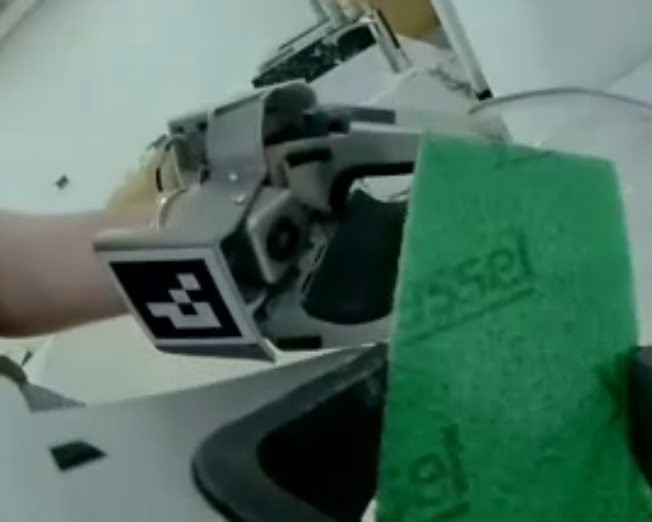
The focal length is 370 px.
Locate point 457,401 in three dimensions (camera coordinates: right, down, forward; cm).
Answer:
(3.2, 3.9, 9.7)

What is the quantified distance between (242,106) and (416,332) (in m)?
0.132

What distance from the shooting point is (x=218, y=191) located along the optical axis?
165 millimetres

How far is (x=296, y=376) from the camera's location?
0.097m

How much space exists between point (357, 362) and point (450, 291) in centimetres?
3.1

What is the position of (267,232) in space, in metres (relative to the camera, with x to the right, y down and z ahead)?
(-0.023, -0.011, 0.156)

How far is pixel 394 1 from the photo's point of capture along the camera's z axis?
3.551 ft

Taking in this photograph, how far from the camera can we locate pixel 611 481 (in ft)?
0.251

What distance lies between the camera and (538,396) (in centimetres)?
8.9

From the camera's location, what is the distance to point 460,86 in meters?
0.565

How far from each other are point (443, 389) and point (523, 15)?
1.147ft

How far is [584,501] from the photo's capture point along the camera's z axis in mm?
78

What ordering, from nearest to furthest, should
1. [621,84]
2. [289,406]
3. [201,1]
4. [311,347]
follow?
[289,406] → [311,347] → [621,84] → [201,1]

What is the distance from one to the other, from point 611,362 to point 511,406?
0.101 feet

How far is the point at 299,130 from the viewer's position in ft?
0.661

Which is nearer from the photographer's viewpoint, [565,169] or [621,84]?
[565,169]

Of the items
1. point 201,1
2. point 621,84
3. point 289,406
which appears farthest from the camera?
point 201,1

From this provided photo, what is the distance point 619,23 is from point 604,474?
411 millimetres

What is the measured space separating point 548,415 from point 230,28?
332.4 centimetres

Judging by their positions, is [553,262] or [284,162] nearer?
[553,262]

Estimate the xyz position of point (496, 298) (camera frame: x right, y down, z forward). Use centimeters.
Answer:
(4.5, 1.2, 9.6)

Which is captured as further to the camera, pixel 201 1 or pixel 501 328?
pixel 201 1

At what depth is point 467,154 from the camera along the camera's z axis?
0.103 m
